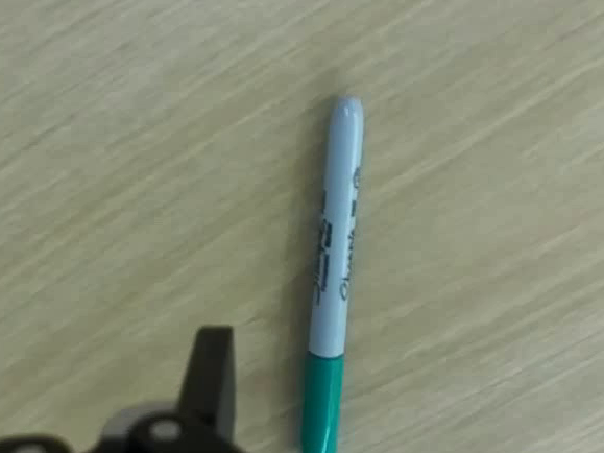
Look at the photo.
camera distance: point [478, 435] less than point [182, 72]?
No
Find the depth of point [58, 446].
Close to 10.9cm.
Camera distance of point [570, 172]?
Approximately 25.5cm.
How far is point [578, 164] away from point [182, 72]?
I'd say 13.1cm.
